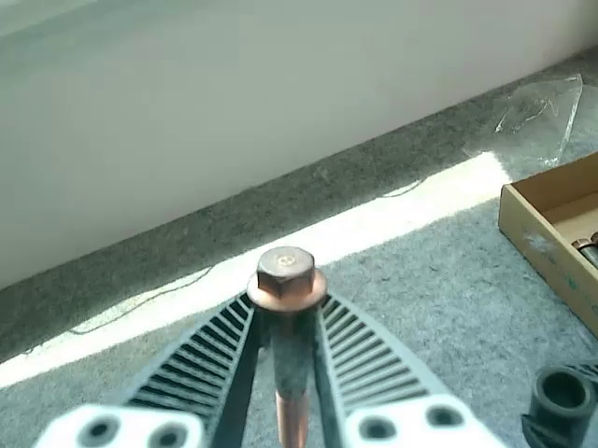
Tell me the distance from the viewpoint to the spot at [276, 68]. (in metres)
About 0.443 metres.

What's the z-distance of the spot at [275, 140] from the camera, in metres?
That's 0.495 metres.

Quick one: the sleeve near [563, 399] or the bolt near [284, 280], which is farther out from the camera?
Looks like the sleeve.

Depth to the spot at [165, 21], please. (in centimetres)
I'd estimate 38.7 centimetres.

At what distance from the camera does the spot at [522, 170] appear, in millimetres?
426 millimetres.

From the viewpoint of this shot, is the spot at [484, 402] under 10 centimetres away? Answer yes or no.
no

